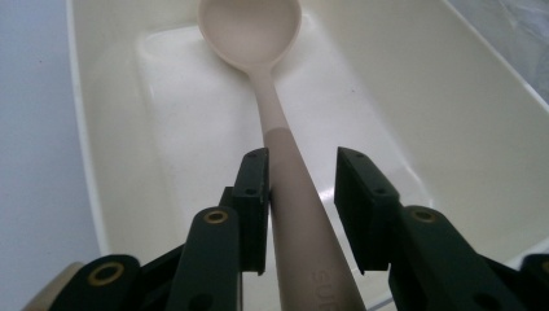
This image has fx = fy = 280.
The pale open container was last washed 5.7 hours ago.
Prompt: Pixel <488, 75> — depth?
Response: The depth is 0.156 m.

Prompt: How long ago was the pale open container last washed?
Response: It was last washed 5.7 hours ago.

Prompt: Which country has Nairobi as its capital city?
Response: Nairobi is the capital of Kenya.

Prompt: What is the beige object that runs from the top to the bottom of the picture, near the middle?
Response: It is a spoon with a long, thick handle.

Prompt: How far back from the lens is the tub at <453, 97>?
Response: About 0.178 m from the camera.

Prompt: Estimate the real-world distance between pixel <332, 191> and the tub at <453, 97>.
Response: Around 0.099 m.

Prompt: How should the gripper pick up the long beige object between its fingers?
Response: Grip it by the handle

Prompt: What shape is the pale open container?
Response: It is roughly rectangular, with sloping sides.

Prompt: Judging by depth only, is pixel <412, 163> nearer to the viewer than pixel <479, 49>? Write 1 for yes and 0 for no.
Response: 0

